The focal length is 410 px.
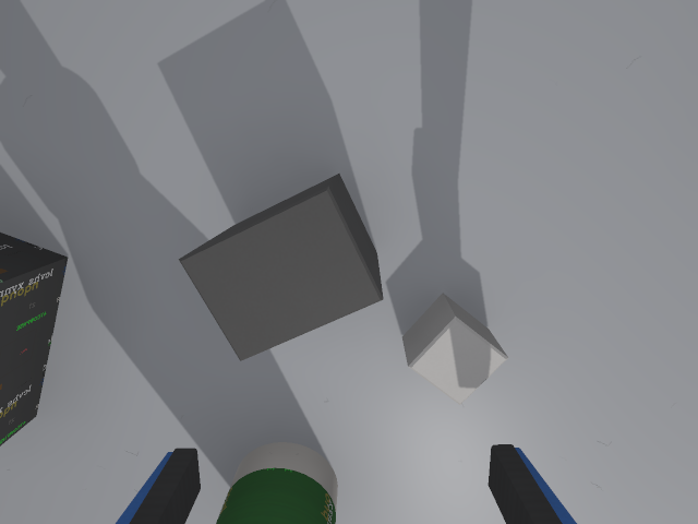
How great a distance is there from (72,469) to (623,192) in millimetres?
258

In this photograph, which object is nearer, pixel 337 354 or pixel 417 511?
pixel 337 354

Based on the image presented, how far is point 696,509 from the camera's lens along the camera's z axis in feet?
0.594

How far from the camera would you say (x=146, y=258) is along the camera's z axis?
0.157m

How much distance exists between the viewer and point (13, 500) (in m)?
0.193

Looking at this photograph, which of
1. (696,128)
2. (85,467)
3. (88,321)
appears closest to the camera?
(696,128)

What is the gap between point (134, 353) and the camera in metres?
0.169

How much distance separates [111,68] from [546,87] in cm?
14.8

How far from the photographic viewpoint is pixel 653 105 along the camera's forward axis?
0.136 m

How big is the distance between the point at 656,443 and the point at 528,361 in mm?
69

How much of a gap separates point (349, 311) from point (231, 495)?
106 millimetres

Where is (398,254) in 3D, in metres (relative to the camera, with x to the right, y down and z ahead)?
(0.019, -0.003, 0.153)

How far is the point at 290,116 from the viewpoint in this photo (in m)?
0.141

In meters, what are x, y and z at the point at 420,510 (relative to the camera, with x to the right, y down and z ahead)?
(0.033, 0.114, 0.186)

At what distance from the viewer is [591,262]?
5.98 inches

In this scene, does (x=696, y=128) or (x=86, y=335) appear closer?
(x=696, y=128)

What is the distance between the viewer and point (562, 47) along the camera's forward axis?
132mm

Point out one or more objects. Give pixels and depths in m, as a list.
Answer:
- block (287, 269): 0.104 m
- cube (452, 349): 0.137 m
